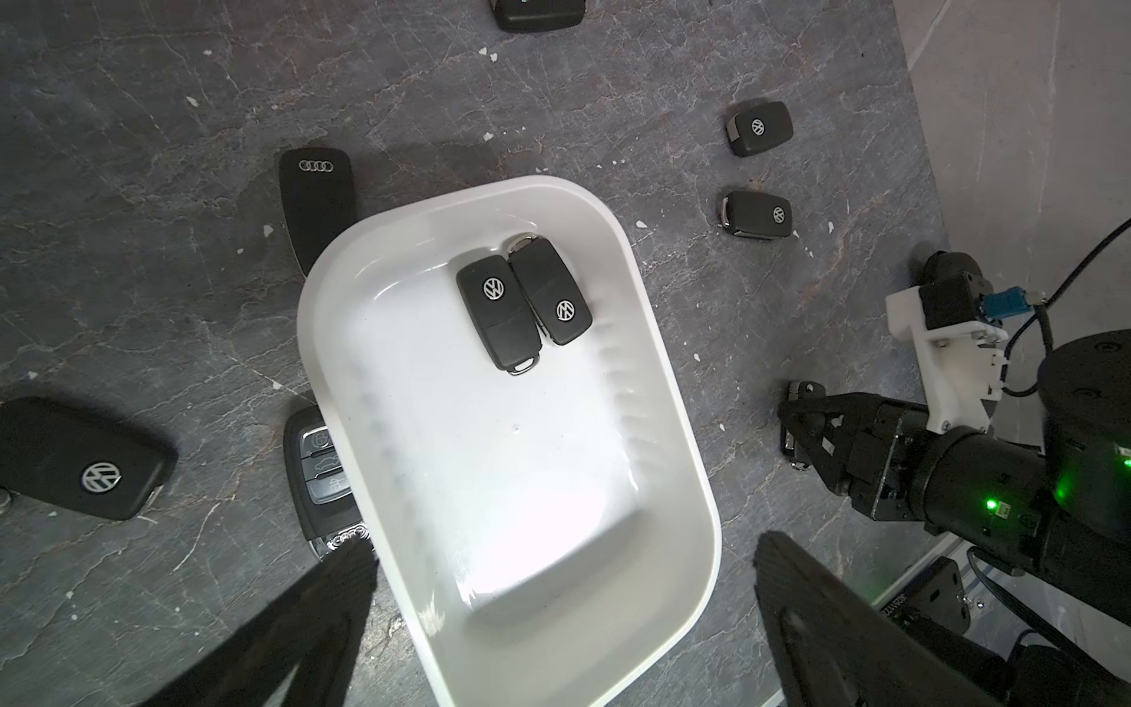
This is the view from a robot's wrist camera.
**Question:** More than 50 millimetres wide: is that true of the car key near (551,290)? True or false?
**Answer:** False

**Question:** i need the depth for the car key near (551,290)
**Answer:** 248 millimetres

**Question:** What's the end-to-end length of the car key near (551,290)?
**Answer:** 69 millimetres

